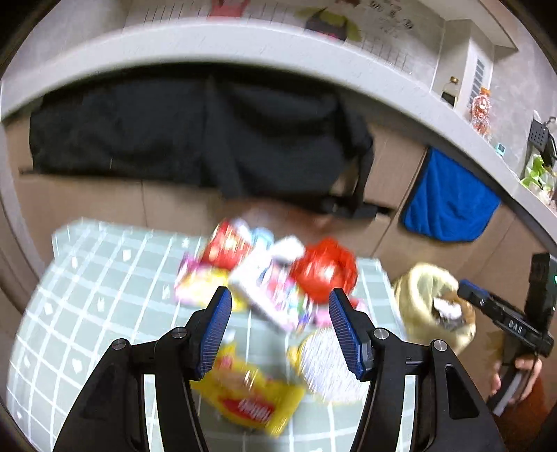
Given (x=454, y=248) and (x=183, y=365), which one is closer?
(x=183, y=365)

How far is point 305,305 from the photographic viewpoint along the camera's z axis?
0.264 meters

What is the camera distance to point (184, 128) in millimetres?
227

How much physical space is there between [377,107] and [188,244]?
360 millimetres

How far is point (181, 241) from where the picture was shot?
335mm

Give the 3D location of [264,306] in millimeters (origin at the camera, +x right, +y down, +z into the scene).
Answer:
(-16, 80, 230)

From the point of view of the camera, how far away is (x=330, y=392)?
19.7 centimetres

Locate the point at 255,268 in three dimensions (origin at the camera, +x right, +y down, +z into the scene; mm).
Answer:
(-26, 37, 233)

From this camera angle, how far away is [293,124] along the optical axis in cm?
24.4

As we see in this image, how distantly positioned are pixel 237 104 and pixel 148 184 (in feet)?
0.610

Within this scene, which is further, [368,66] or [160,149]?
[160,149]

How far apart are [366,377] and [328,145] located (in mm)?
264

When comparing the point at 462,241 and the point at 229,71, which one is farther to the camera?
the point at 462,241

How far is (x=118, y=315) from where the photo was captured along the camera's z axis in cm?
20.6

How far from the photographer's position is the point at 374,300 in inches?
12.85

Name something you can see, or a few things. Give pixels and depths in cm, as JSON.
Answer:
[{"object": "wrappers", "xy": [268, 278], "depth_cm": 23.9}, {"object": "checked bench", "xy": [104, 264], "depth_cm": 25.4}]

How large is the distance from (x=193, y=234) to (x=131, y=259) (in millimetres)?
118

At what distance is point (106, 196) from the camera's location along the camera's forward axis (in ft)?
0.941
